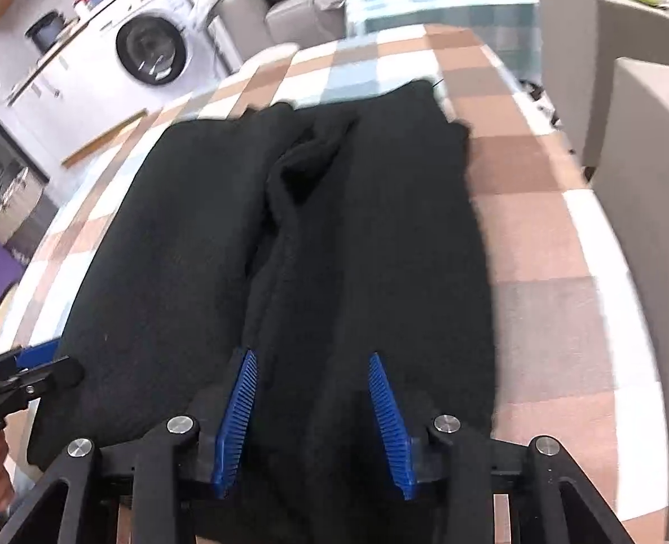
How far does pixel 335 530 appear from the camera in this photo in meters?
0.107

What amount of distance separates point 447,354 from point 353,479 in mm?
63

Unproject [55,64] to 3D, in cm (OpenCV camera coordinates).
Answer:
(-200.5, -154.9, 155.7)

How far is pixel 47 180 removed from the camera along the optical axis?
223.3cm

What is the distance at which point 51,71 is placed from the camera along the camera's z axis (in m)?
1.590

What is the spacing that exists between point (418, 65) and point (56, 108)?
2.971 m

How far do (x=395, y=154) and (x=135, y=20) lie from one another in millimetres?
2262

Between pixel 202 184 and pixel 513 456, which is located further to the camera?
pixel 202 184

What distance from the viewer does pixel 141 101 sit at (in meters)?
1.954

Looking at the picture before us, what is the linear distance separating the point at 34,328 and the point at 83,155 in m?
2.908

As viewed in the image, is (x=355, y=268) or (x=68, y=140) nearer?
(x=355, y=268)

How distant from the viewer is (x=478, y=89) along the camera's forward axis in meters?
0.276

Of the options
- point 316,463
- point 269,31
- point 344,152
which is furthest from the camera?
point 269,31

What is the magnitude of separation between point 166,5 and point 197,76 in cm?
56.2

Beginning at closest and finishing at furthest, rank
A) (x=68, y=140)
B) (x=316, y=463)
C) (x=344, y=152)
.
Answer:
(x=316, y=463)
(x=344, y=152)
(x=68, y=140)

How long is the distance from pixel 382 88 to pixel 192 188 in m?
0.222

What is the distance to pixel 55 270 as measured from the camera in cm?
33.1

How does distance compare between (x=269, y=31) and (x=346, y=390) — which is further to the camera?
(x=269, y=31)

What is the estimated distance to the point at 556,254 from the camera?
0.159 metres

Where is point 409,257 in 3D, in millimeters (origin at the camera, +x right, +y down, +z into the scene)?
(36, -7, 163)

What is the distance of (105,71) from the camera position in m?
1.702

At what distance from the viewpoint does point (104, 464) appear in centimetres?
5.9

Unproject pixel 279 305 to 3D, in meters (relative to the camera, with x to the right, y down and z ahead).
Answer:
(-0.026, 0.016, 0.164)
